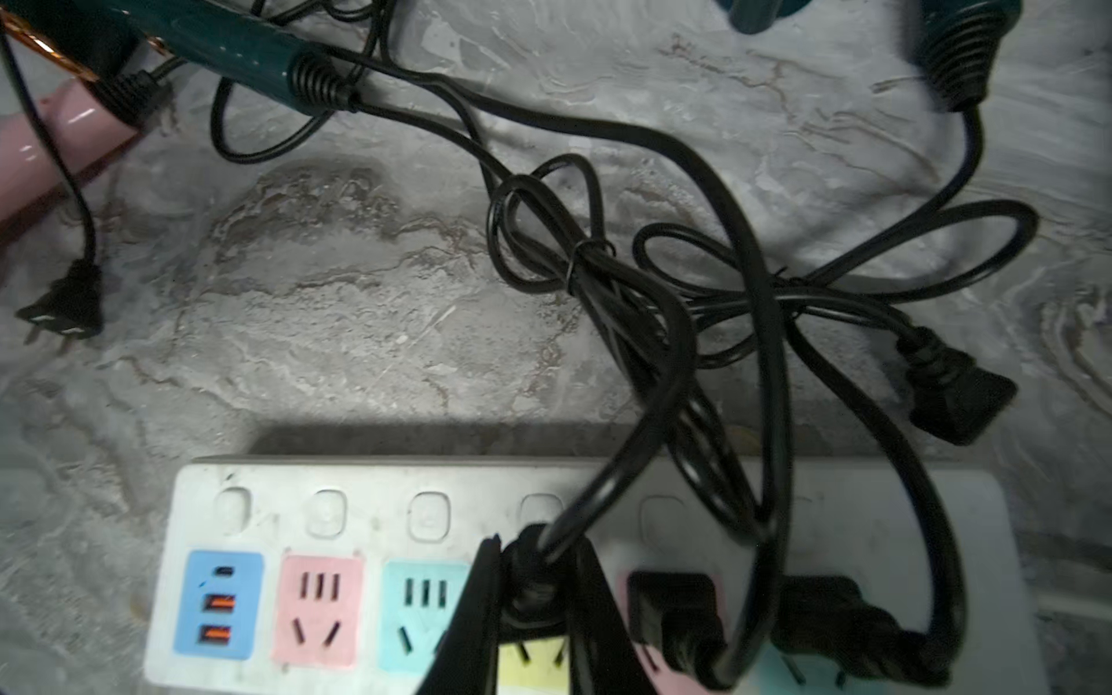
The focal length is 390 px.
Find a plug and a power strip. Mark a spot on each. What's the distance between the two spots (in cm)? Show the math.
Plug: at (963, 394), depth ≈ 13.4 cm
Power strip: at (365, 534), depth ≈ 14.5 cm
Gap in the image plane ≈ 21.7 cm
Depth gap = 14.5 - 13.4 = 1.1 cm
Distance = sqrt(gap in the image plane^2 + depth gap^2) = sqrt(21.7^2 + 1.1^2) = 21.7 cm
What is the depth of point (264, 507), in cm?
15.2
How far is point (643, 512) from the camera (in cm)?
13.5
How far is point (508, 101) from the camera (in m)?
0.211
